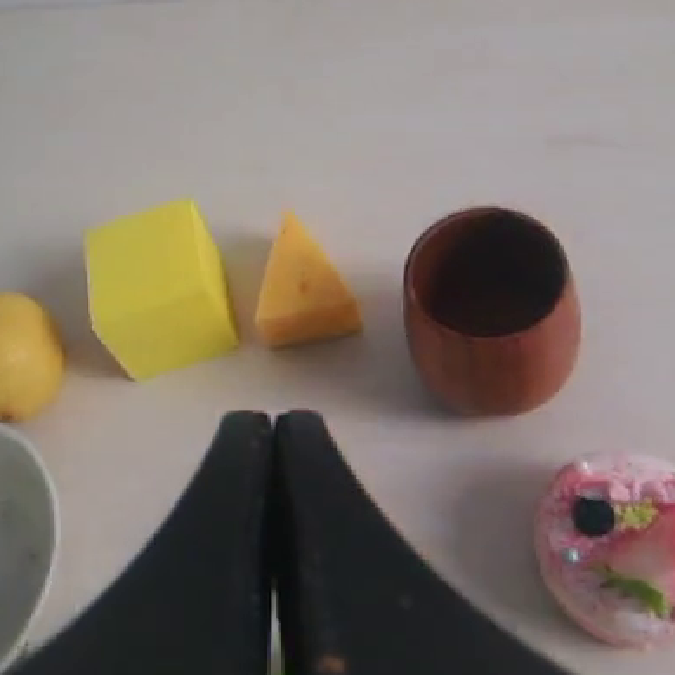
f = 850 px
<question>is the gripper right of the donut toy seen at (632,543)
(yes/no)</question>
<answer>No</answer>
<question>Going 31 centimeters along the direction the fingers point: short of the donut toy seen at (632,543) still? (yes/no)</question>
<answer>No</answer>
